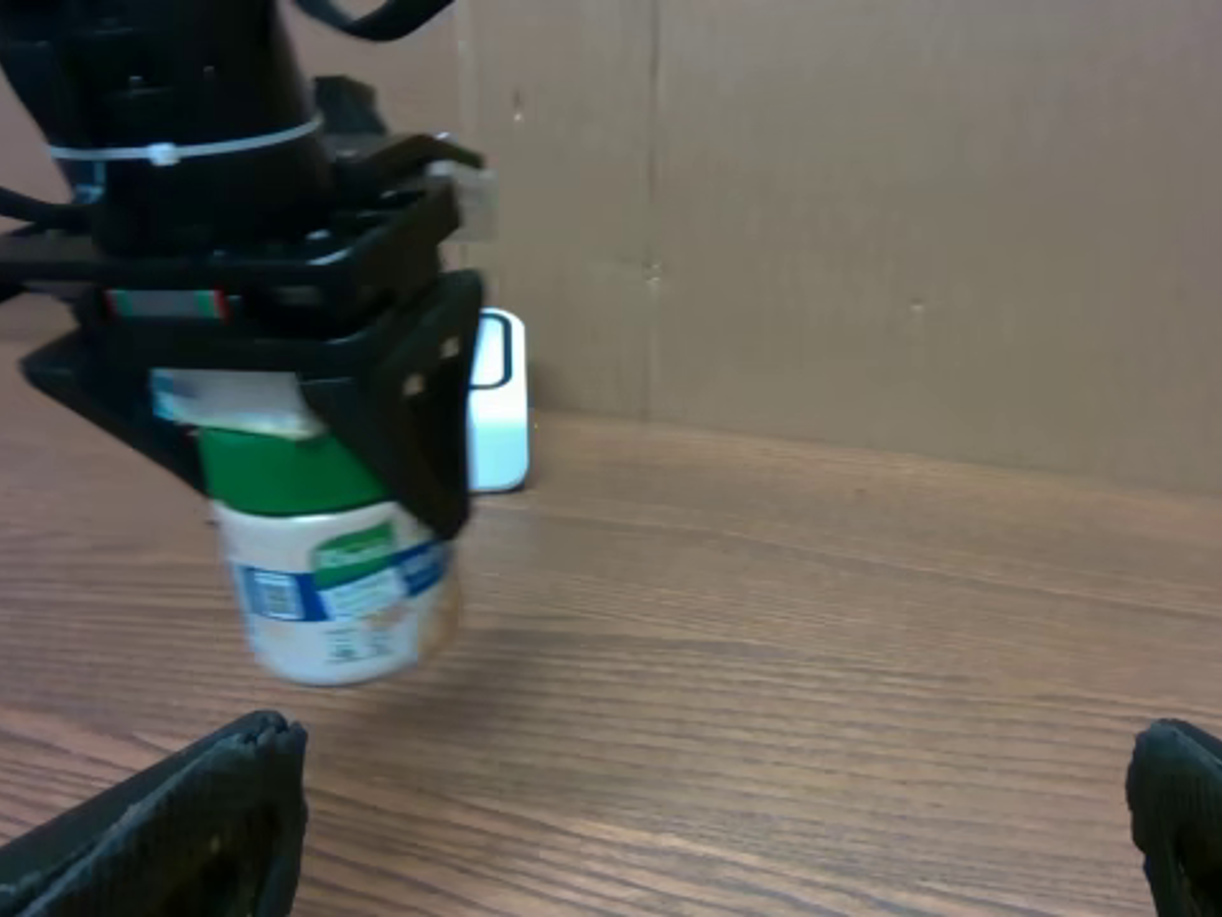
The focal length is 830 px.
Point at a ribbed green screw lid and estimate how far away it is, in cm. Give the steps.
Pixel: (276, 475)
Edges: (204, 469), (377, 481)
Apparent size = √((377 - 204)² + (481 - 469)²) = 173 px
Actual size ≈ 4.7 cm
Depth = focal length · actual size / apparent size = 830 · 4.7 / 173 = 22.5 cm
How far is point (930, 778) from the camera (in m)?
0.340
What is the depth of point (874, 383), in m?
0.615
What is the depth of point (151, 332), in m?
0.196
